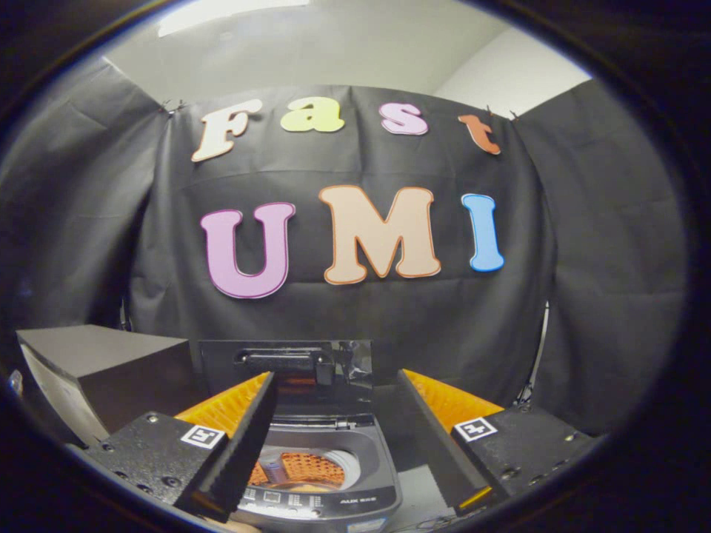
> In this picture, how far from the camera is the spot at pixel 291,397? Reply in plain English.
I'd say 416 mm.
> The spot at pixel 461,357 closer than the spot at pixel 218,355?
Nope.
> Checking: how far is the spot at pixel 140,234 from my camera right now? Reply in plain English.
Approximately 600 mm.
> Please tell me the depth of the spot at pixel 428,287 as seen from the camera. Reply in plain English.
About 681 mm from the camera.
> distance camera the spot at pixel 467,361
Reply in plain English.
Roughly 682 mm from the viewpoint.
> What distance separates the spot at pixel 140,234 from the spot at pixel 461,357? Reply in plain English.
I'd say 1209 mm.
